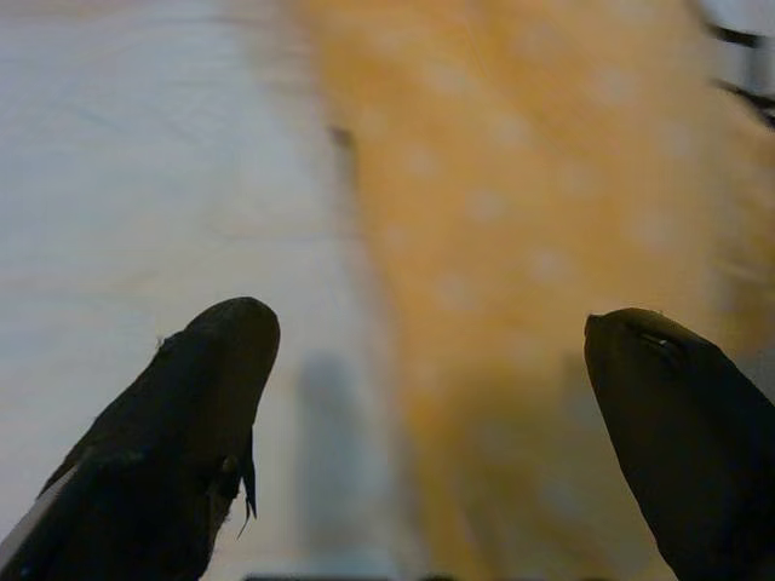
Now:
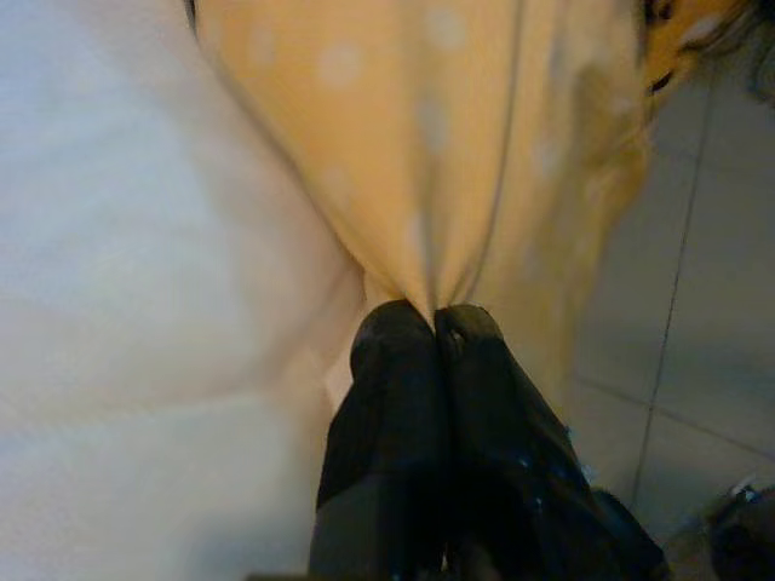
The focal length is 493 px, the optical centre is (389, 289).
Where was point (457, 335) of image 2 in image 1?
on the gripper
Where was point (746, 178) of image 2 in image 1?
out of view
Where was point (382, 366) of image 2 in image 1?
on the gripper
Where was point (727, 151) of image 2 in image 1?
out of view
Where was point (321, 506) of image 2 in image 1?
on the gripper
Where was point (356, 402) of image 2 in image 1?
on the gripper
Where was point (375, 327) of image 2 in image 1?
on the gripper
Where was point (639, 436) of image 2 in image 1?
hidden
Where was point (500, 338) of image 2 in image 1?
on the gripper
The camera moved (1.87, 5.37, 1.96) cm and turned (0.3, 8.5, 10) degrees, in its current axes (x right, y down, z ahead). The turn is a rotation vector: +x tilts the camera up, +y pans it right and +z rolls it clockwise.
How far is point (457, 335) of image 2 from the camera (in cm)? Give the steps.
In image 1: it moves with the camera, so can't triangulate
Depth ≈ 8.0 cm
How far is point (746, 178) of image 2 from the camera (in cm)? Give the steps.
In image 1: out of view, so can't triangulate
Depth ≈ 91.0 cm
